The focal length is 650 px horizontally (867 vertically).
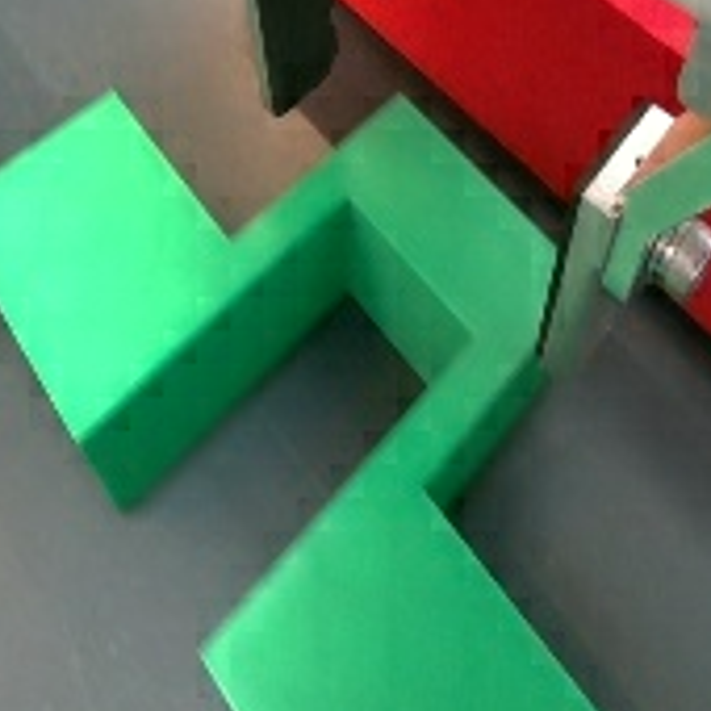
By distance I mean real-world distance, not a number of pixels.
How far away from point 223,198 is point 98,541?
3.18 inches

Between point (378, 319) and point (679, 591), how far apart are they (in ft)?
0.287

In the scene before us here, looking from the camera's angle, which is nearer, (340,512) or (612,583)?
(340,512)

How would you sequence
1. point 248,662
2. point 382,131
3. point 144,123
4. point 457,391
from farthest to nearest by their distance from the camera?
1. point 144,123
2. point 382,131
3. point 457,391
4. point 248,662

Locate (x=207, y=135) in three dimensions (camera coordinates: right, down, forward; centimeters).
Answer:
(-4.6, -5.1, 20.3)

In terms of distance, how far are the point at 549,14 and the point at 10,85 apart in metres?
0.168

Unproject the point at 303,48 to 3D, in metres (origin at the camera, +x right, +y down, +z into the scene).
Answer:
(-0.014, -0.061, 0.171)

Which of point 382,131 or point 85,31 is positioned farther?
point 85,31

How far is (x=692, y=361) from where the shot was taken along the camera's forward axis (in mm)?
171

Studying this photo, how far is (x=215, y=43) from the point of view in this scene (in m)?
0.220

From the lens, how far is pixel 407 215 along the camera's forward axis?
0.500ft

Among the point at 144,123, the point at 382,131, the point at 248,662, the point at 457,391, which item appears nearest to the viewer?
the point at 248,662

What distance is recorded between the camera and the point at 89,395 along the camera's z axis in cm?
13.3

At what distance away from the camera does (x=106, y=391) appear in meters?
0.134

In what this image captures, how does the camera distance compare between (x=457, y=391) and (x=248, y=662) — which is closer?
(x=248, y=662)

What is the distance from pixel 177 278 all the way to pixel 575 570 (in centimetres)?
10.3

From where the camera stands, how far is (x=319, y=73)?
0.176 meters

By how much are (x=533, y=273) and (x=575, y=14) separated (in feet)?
0.171

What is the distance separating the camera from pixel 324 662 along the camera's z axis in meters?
0.114

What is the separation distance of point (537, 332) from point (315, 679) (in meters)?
0.070

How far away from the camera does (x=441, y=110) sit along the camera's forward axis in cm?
20.7

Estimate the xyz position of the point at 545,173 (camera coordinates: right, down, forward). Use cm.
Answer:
(5.6, -4.0, 18.9)

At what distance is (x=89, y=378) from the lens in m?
0.135
